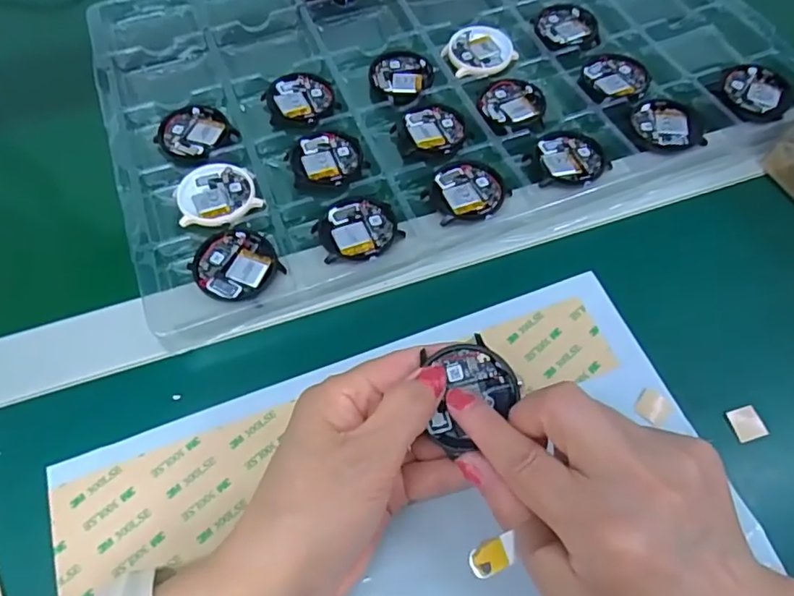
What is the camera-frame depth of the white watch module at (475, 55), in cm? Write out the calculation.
Edge pixels: (440, 54), (519, 54)
Physical span across the line of sight ≈ 5.6 cm
Apparent span = 519 − 440 = 79 px
Focal length ≈ 570 px
Depth = focal length × physical span ÷ apparent span = 570 × 5.6 ÷ 79 = 40.4 cm
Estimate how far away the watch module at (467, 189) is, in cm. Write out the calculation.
Edge pixels: (427, 192), (508, 192)
Physical span across the line of sight ≈ 4.8 cm
Apparent span = 508 − 427 = 81 px
Depth = focal length × physical span ÷ apparent span = 570 × 4.8 ÷ 81 = 33.8 cm
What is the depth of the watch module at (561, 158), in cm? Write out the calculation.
Edge pixels: (522, 161), (610, 161)
Physical span across the line of sight ≈ 5.4 cm
Apparent span = 610 − 522 = 88 px
Depth = focal length × physical span ÷ apparent span = 570 × 5.4 ÷ 88 = 35.0 cm
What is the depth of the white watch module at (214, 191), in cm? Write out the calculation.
Edge pixels: (176, 200), (264, 200)
Physical span across the line of sight ≈ 5.3 cm
Apparent span = 264 − 176 = 88 px
Depth = focal length × physical span ÷ apparent span = 570 × 5.3 ÷ 88 = 34.3 cm
